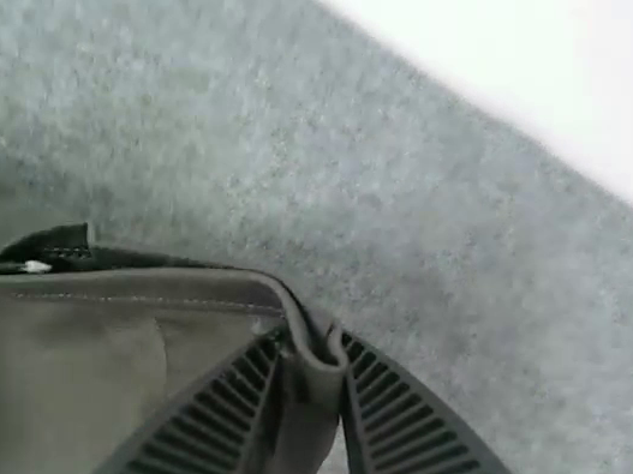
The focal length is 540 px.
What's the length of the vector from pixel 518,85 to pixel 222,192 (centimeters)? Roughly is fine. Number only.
19
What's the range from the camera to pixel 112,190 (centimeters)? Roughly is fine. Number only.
28
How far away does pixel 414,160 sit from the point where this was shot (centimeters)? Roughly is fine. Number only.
33
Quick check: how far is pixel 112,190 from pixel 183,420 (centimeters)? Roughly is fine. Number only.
21
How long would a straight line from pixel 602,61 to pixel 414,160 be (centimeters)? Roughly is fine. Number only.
11
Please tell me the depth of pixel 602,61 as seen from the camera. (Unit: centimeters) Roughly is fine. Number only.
29
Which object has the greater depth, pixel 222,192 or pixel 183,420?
pixel 222,192
